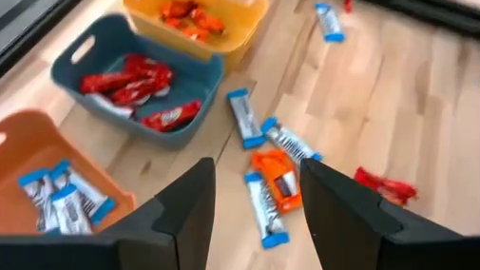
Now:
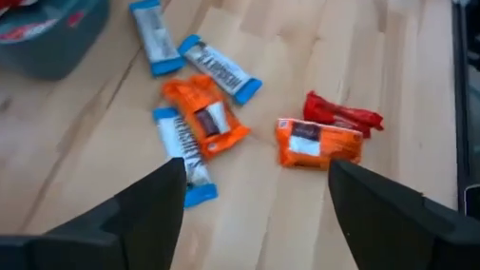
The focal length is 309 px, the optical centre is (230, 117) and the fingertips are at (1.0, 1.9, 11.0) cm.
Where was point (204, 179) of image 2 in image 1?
[280, 228]
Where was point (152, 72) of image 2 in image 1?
[243, 146]
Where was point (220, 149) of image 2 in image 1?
[291, 207]
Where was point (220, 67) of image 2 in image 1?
[291, 145]
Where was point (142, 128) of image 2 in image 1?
[236, 188]
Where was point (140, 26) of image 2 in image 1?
[235, 111]
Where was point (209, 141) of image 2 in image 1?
[284, 201]
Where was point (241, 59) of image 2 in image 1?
[307, 137]
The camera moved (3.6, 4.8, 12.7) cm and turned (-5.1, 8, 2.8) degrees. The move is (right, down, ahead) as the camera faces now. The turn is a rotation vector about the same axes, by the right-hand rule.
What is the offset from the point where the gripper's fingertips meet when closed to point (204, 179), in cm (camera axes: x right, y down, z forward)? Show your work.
Same point in image 1: (280, 228)
Lens distortion: small
With the camera's turn undone = (280, 228) rotated by (5.1, -8, -2.8) degrees = (240, 195)
Parallax in x = 240 - 204 = 36 px
Pixels from centre = 240 - 230 = 10 px
Depth = (focal length * move right - pixels from centre * move ahead) / parallax = (309 * 3.6 - 10 * 12.7) / 36 = (1112.4 - 127) / 36 = 985.4 / 36 = 27.4 cm
Right of the camera = (x - centre x) * depth / focal length = (204 - 230) * 27.4 / 309 = -2.3 cm
Down from the camera = (y - centre y) * depth / focal length = (179 - 117) * 27.4 / 309 = 5.5 cm
Offset = (right, down, depth) - fingertips = (-2.3, 5.5, 27.4) - (1.0, 1.9, 11.0) = (-3.3, 3.6, 16.4) cm
If I closed now, would that point be between the fingertips? no
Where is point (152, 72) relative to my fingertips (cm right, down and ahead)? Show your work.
Same point in image 1: (243, 146)
Lens distortion: small
With the camera's turn undone = (243, 146) rotated by (5.1, -8, -2.8) degrees = (201, 119)
Parallax in x = 201 - 152 = 49 px
Pixels from centre = 201 - 230 = -29 px
Depth = (focal length * move right - pixels from centre * move ahead) / parallax = (309 * 3.6 - (-29) * 12.7) / 49 = (1112.4 - (-368.3)) / 49 = 1480.7 / 49 = 30.2 cm
Right of the camera = (x - centre x) * depth / focal length = (152 - 230) * 30.2 / 309 = -7.6 cm
Down from the camera = (y - centre y) * depth / focal length = (72 - 117) * 30.2 / 309 = -4.4 cm
Offset = (right, down, depth) - fingertips = (-7.6, -4.4, 30.2) - (1.0, 1.9, 11.0) = (-8.6, -6.3, 19.2) cm
If I closed now, would that point be between the fingertips? no
